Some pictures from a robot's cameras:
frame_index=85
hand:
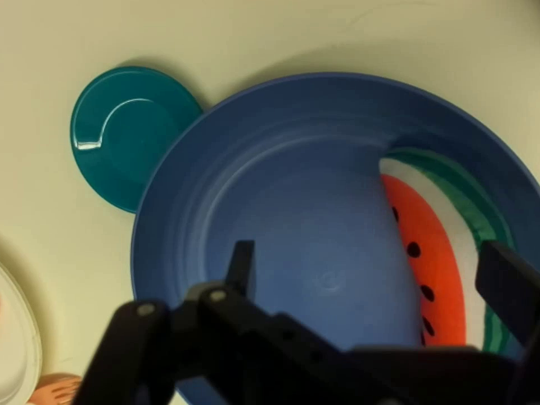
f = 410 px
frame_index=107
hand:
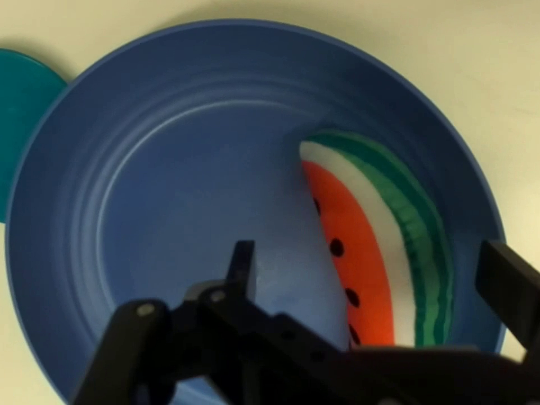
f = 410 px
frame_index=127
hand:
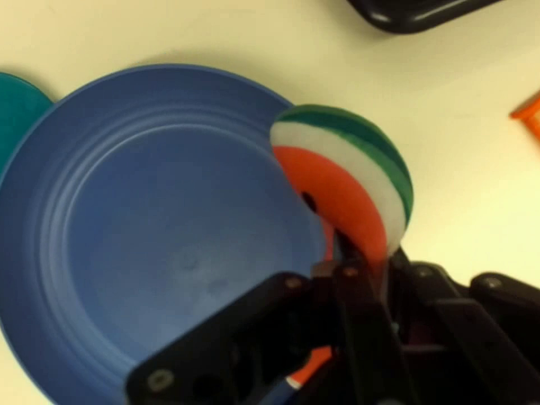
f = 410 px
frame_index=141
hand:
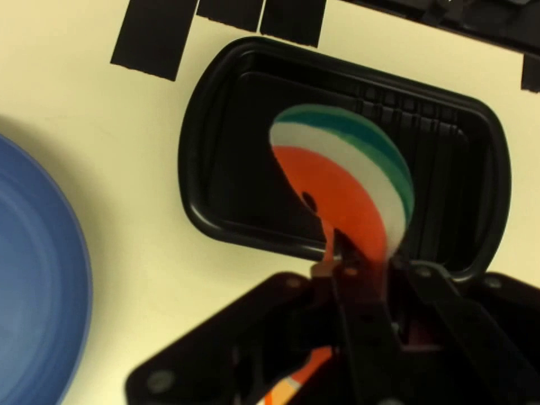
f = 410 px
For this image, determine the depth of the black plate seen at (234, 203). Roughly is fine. 32 cm.
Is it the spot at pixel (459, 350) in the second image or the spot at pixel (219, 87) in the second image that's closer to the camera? I'd say the spot at pixel (459, 350) in the second image.
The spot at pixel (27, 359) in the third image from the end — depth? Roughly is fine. About 29 cm.
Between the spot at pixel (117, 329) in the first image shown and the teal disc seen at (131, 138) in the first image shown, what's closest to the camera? The nearer one is the spot at pixel (117, 329) in the first image shown.
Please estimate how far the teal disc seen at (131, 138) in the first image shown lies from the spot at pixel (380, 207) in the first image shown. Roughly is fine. I get 17 cm.
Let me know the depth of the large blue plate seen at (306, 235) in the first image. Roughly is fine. Somewhere near 27 cm.
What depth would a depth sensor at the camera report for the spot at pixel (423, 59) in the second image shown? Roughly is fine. It's roughly 20 cm from the lens.
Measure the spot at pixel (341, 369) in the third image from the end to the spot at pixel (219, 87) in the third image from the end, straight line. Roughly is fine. I'd say 16 cm.
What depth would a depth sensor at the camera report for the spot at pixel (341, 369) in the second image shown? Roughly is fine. Depth: 8 cm.
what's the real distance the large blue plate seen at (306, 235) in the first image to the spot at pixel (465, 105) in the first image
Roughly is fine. Best guess: 12 cm.
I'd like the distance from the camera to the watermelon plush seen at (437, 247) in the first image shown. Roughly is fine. Around 19 cm.
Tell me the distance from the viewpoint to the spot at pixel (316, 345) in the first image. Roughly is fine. Roughly 9 cm.
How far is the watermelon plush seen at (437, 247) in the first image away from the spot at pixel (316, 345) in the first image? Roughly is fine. Estimated: 12 cm.
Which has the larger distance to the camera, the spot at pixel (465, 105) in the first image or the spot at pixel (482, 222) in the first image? The farther one is the spot at pixel (465, 105) in the first image.
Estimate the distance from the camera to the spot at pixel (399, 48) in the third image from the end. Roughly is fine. I'd say 20 cm.
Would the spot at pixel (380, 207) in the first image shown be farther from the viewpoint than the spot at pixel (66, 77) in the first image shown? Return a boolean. false
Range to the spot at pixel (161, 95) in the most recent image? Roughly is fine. I'd say 32 cm.
